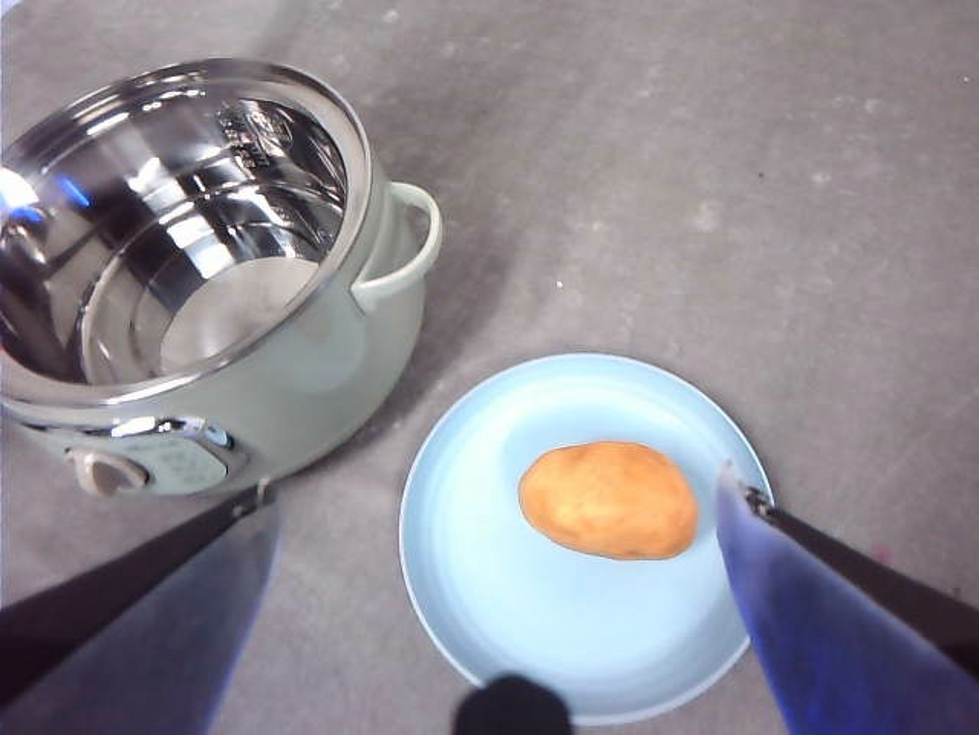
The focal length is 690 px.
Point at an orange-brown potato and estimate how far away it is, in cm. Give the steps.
Pixel: (606, 498)
Edges: (520, 499), (695, 499)
Size in pixels = 695 − 520 = 175 px
True size ≈ 8.7 cm
Depth = focal length × true size / size in pixels = 690 × 8.7 / 175 = 34.3 cm
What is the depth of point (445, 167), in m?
0.539
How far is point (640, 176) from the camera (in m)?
0.510
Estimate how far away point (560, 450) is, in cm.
36.4
